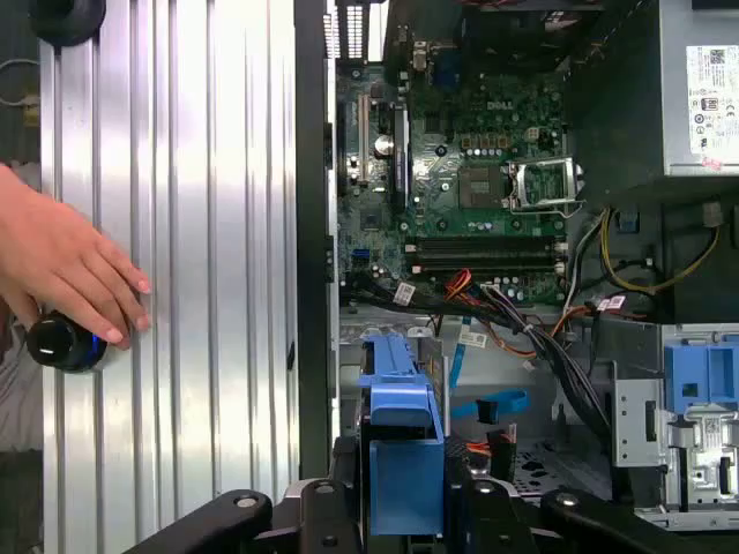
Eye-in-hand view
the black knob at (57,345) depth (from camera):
41.6 cm
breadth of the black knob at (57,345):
4.4 cm
